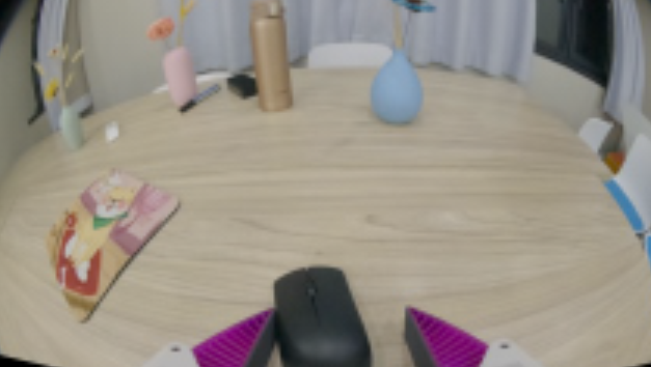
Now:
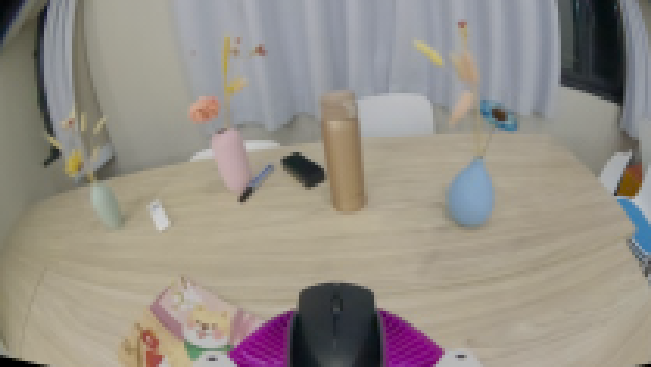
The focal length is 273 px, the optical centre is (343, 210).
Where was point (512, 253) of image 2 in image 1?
[442, 149]
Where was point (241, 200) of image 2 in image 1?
[182, 110]
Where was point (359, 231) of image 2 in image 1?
[277, 123]
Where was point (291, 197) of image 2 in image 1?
[225, 105]
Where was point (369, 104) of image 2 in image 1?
[329, 48]
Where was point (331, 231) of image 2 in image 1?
[250, 124]
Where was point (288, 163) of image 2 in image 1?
[232, 82]
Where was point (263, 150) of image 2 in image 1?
[216, 78]
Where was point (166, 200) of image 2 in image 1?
[122, 121]
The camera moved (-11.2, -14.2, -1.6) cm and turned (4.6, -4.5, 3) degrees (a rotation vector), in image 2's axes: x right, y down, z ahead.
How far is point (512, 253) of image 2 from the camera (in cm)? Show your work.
In image 1: (442, 149)
Lens distortion: too large to triangulate
Depth by eye ≈ 39.3 cm
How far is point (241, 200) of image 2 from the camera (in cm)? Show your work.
In image 1: (182, 110)
Lens distortion: too large to triangulate
Depth by eye ≈ 55.8 cm
